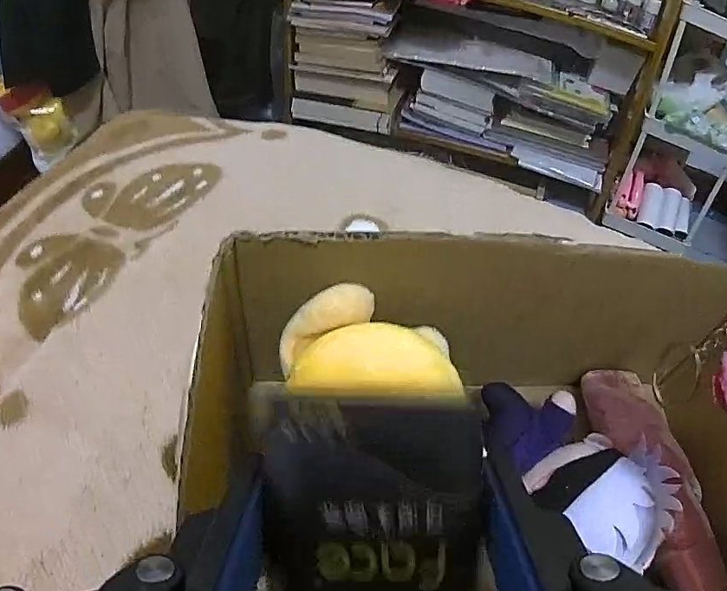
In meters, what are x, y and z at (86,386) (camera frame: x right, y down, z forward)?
(-0.155, 0.048, 0.267)

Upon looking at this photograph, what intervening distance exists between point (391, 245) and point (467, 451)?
10.2cm

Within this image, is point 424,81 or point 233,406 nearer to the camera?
point 233,406

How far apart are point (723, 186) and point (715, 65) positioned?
419 mm

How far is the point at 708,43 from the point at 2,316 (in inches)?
47.89

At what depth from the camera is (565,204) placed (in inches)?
42.37

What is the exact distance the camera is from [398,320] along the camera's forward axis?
22.4 cm

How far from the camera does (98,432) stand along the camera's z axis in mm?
249

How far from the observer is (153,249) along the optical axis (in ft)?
1.128

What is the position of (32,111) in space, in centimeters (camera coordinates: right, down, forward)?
(-66.1, -37.8, 87.6)

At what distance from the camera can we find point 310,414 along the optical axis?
0.106 metres

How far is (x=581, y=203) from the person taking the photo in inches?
41.66

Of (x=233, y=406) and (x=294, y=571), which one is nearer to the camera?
(x=294, y=571)

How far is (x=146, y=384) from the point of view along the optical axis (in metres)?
0.270

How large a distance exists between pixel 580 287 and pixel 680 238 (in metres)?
0.945

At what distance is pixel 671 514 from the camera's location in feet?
0.646

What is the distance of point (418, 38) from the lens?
0.939m

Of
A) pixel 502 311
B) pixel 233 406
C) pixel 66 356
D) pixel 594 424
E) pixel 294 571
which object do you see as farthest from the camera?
pixel 66 356

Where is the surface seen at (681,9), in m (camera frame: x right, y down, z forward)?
(0.516, -0.481, 0.673)

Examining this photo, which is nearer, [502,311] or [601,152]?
[502,311]

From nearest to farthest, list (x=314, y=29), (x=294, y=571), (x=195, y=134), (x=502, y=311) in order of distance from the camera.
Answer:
(x=294, y=571)
(x=502, y=311)
(x=195, y=134)
(x=314, y=29)

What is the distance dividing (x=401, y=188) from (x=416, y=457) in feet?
1.095
